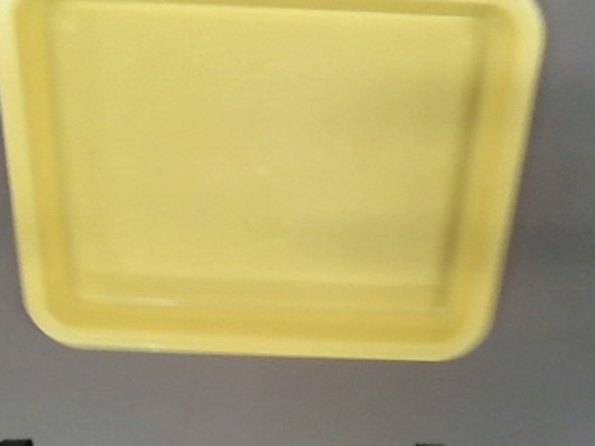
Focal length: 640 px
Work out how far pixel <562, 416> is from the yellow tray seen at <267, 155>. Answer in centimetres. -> 32.6 centimetres.
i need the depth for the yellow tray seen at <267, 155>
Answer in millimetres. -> 442 millimetres.
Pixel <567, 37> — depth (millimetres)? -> 416 millimetres.
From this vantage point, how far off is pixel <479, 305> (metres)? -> 0.465 metres.
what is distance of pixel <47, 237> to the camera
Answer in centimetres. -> 44.8 centimetres.
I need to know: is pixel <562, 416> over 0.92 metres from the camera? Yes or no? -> No.
